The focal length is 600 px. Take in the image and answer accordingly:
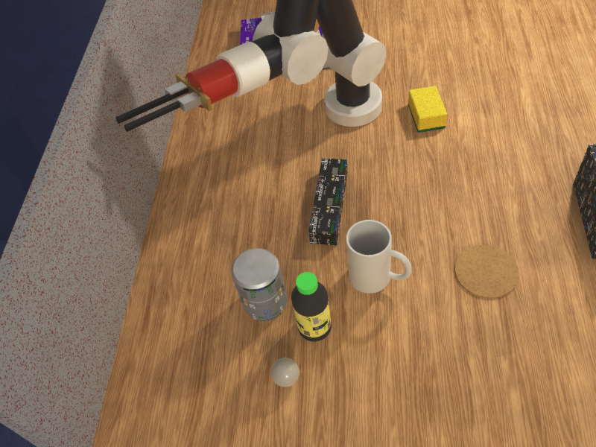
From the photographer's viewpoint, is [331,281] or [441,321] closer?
[441,321]

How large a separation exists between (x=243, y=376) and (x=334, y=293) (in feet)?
0.657

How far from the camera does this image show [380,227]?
3.110ft

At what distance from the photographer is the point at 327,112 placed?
1.239 meters

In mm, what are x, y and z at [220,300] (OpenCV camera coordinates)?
(-131, 130, 1016)

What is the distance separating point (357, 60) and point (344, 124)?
15.9 cm

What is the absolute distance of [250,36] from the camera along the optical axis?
1.389 metres

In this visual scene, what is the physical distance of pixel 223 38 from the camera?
1450 millimetres

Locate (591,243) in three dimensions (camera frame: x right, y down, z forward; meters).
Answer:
(0.482, 0.034, 0.993)

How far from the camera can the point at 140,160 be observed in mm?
1103

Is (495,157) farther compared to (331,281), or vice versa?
(495,157)

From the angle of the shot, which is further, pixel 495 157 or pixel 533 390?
pixel 495 157

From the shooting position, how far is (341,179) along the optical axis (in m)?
1.099

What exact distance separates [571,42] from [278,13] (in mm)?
710

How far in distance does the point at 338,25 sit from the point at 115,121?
16.18 inches

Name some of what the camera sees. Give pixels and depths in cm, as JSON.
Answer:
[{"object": "coaster", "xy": [486, 271], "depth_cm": 99.1}, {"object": "bottle", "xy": [311, 308], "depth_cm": 87.3}, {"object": "sponge", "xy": [427, 109], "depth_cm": 117.9}, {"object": "box", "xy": [328, 202], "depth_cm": 107.1}]

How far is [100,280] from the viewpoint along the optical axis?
36.53 inches

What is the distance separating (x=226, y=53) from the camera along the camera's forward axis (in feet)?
3.147
